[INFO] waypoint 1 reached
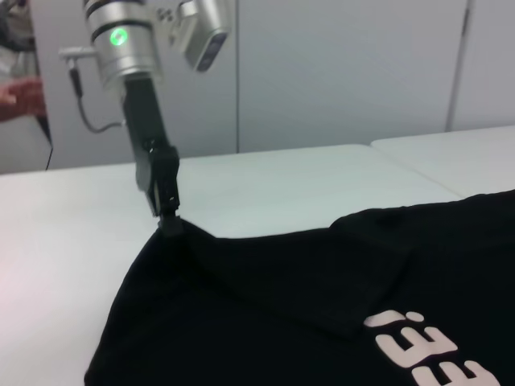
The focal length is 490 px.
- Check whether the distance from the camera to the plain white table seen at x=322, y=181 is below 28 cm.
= no
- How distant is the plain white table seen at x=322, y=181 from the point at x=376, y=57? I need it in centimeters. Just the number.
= 30.6
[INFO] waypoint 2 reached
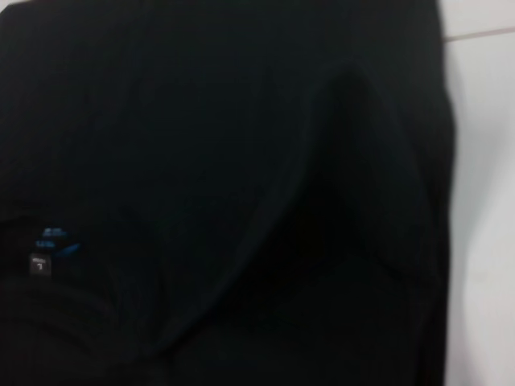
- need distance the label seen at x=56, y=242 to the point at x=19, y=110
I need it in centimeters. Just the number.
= 16.7
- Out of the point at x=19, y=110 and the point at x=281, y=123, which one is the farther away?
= point at x=19, y=110
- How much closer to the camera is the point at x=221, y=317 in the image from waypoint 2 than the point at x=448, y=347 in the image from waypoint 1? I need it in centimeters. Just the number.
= 10.2
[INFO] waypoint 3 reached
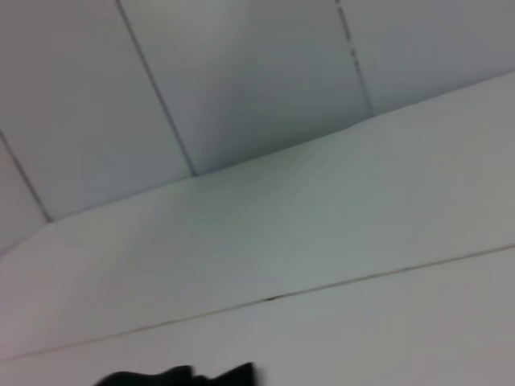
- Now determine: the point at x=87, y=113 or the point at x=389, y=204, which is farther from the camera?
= point at x=87, y=113
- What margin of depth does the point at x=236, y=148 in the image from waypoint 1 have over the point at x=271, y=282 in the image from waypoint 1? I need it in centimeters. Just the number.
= 44.6
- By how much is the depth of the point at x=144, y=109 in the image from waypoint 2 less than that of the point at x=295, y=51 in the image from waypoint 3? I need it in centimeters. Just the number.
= 53.0
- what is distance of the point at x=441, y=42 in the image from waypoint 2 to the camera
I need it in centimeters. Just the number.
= 29.6
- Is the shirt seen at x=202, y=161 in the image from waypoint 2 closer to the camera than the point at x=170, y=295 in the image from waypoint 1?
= yes
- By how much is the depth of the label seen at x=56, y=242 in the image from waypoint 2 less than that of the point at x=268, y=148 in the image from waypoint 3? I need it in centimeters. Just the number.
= 65.2
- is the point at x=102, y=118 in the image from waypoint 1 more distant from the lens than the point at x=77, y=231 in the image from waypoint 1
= yes
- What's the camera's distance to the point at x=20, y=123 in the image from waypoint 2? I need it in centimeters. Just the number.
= 42.9
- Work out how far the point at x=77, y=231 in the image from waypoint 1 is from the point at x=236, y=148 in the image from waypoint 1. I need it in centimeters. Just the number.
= 39.2
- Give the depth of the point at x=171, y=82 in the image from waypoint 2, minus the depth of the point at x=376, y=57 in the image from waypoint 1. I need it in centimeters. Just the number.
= -48.5
